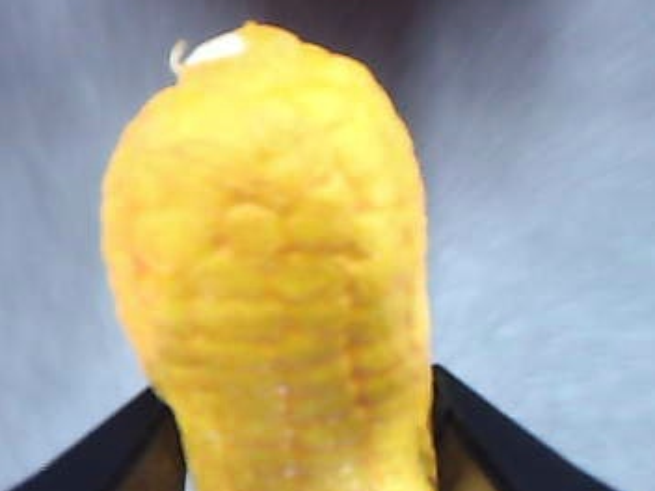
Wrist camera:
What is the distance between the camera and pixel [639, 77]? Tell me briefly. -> In this image, the depth of pixel [639, 77] is roughly 9.3 inches.
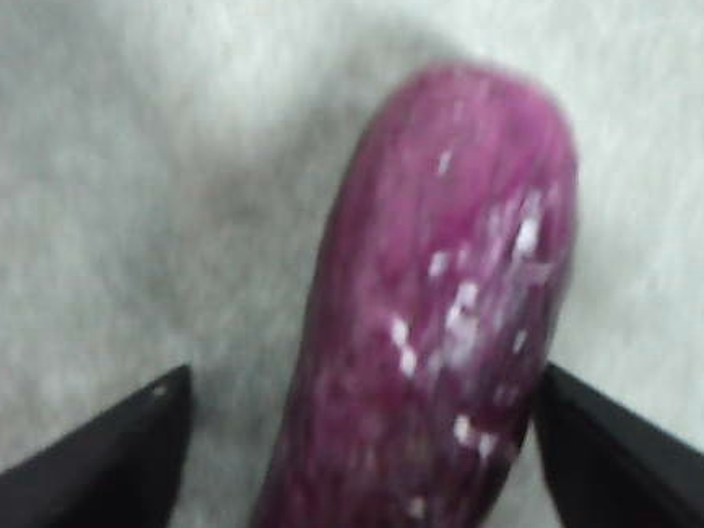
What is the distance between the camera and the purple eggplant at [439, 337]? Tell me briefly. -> In this image, the depth of the purple eggplant at [439, 337] is roughly 3.9 inches.
